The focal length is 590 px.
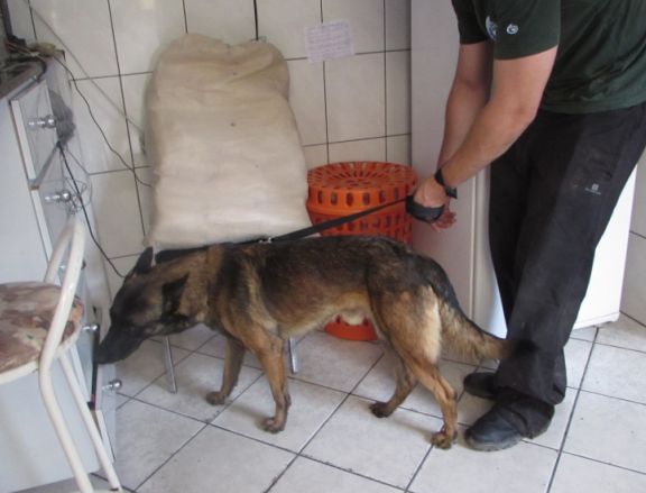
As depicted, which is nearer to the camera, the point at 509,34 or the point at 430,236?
the point at 509,34

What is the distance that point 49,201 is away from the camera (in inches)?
53.0

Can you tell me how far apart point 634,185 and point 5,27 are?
2032 mm

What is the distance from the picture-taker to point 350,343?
2.15 m

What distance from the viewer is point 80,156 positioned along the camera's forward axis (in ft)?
6.69

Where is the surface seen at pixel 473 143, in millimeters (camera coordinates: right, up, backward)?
(352, 241, -1400)

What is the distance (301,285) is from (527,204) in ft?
2.15

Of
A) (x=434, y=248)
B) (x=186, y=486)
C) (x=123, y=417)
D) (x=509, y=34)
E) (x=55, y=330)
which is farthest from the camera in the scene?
(x=434, y=248)

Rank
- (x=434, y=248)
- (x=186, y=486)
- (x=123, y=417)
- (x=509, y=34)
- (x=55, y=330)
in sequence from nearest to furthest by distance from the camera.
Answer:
(x=55, y=330)
(x=509, y=34)
(x=186, y=486)
(x=123, y=417)
(x=434, y=248)

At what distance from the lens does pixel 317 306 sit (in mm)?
1638

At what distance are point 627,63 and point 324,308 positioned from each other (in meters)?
0.96

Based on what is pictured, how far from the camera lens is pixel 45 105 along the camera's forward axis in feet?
5.02

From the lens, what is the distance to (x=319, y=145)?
7.55 feet

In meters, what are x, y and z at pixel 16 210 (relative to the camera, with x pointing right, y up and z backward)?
(-0.65, 0.08, -1.23)

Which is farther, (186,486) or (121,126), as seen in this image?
(121,126)

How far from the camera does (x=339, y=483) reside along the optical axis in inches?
59.0

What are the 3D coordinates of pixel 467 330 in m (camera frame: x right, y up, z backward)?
(0.37, -0.22, -1.55)

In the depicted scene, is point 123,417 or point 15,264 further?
point 123,417

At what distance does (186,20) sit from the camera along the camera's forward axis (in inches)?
79.4

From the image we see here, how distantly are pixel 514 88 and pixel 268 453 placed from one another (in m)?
1.11

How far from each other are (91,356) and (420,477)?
3.04 feet

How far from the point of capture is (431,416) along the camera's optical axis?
5.71ft

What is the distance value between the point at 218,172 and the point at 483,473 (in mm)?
1151
